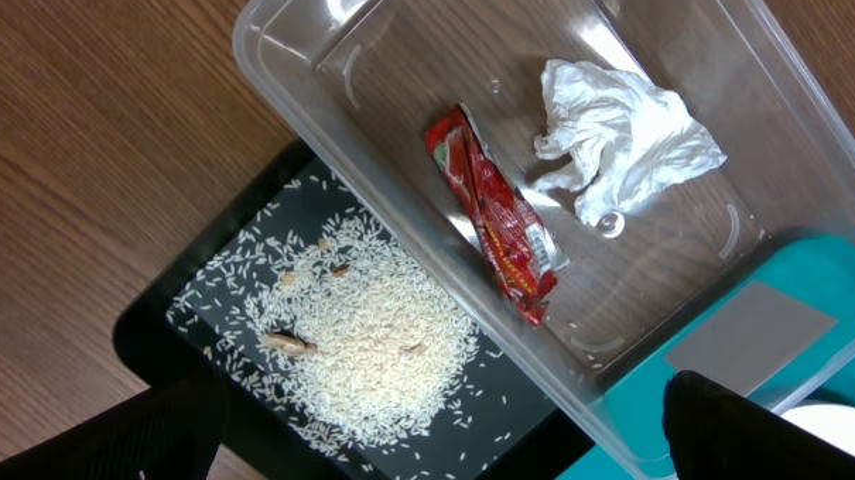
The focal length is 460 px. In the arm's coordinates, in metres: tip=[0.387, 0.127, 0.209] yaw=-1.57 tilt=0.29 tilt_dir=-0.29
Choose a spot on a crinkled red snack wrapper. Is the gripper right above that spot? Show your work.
Crinkled red snack wrapper: at (523, 254)
Where the gripper would land: (425, 251)
Gap right in the picture ~ 0.064 m
Gap up in the picture ~ -0.019 m
Picture right, in the arm's axes = (cos(yaw), sin(yaw)) = (cos(-1.57), sin(-1.57)) = (0.001, -1.000)
Picture up, in the arm's axes = (-sin(yaw), cos(yaw)) = (1.000, 0.001)
Move = gap right * picture right + gap up * picture up = 0.064 * (0.001, -1.000) + (-0.019) * (1.000, 0.001) = (-0.019, -0.064) m
New position = tip + move = (0.387, 0.127) + (-0.019, -0.064) = (0.368, 0.063) m
Length of the move = sqrt((-0.019)**2 + (-0.064)**2) = 0.067 m
Lined up (within 0.02 m)? 0.067 >= 0.02, so no
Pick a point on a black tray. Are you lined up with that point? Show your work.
Black tray: at (158, 346)
Where the gripper would land: (425, 251)
Gap right in the picture ~ -0.172 m
Gap up in the picture ~ -0.081 m
Picture right, in the arm's axes = (cos(yaw), sin(yaw)) = (cos(-1.57), sin(-1.57)) = (0.001, -1.000)
Picture up, in the arm's axes = (-sin(yaw), cos(yaw)) = (1.000, 0.001)
Move = gap right * picture right + gap up * picture up = -0.172 * (0.001, -1.000) + (-0.081) * (1.000, 0.001) = (-0.081, 0.172) m
New position = tip + move = (0.387, 0.127) + (-0.081, 0.172) = (0.306, 0.299) m
Length of the move = sqrt((-0.081)**2 + 0.172**2) = 0.190 m
Lined up (within 0.02 m)? 0.190 >= 0.02, so no
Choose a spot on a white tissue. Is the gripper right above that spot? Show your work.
White tissue: at (631, 134)
Where the gripper would land: (425, 251)
Gap right in the picture ~ 0.111 m
Gap up in the picture ~ 0.055 m
Picture right, in the arm's axes = (cos(yaw), sin(yaw)) = (cos(-1.57), sin(-1.57)) = (0.001, -1.000)
Picture up, in the arm's axes = (-sin(yaw), cos(yaw)) = (1.000, 0.001)
Move = gap right * picture right + gap up * picture up = 0.111 * (0.001, -1.000) + 0.055 * (1.000, 0.001) = (0.055, -0.111) m
New position = tip + move = (0.387, 0.127) + (0.055, -0.111) = (0.442, 0.016) m
Length of the move = sqrt(0.055**2 + (-0.111)**2) = 0.124 m
Lined up (within 0.02 m)? 0.124 >= 0.02, so no
